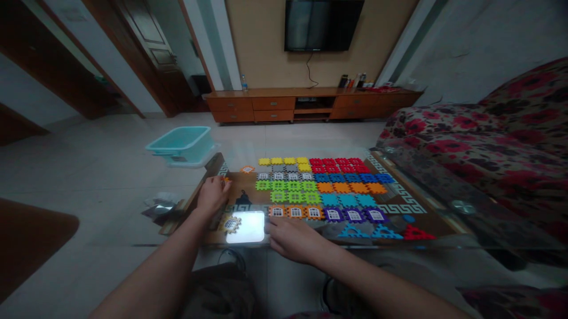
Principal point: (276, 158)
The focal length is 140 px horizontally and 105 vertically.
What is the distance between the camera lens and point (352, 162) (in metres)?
0.61

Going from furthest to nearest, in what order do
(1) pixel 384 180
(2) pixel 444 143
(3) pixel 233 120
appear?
(3) pixel 233 120 → (2) pixel 444 143 → (1) pixel 384 180

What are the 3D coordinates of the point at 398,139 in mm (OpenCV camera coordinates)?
(911, -189, 1028)

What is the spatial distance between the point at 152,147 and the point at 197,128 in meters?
0.23

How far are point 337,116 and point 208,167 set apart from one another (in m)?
1.87

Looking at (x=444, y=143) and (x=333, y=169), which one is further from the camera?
(x=444, y=143)

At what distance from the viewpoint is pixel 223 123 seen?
1.94 m

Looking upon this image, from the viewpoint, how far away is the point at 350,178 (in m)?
0.53

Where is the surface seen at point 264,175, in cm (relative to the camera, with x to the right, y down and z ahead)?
(-4.7, 8.6, 54.1)

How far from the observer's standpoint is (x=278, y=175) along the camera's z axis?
1.766ft

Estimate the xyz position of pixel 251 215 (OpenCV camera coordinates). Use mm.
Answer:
(-172, 514, 938)

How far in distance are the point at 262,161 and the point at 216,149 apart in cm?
29.4

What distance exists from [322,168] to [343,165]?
0.10 meters

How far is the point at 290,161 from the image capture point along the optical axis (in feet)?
2.03

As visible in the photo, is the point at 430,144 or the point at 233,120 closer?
the point at 430,144

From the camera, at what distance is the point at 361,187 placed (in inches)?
19.09

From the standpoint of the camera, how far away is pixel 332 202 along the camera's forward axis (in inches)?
17.22

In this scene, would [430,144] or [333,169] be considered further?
[430,144]

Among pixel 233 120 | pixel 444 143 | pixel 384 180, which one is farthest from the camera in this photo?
pixel 233 120

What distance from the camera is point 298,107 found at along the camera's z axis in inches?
76.55

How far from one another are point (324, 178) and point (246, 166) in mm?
328

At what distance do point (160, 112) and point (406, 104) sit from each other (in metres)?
3.54

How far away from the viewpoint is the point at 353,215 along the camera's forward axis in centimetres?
40.1
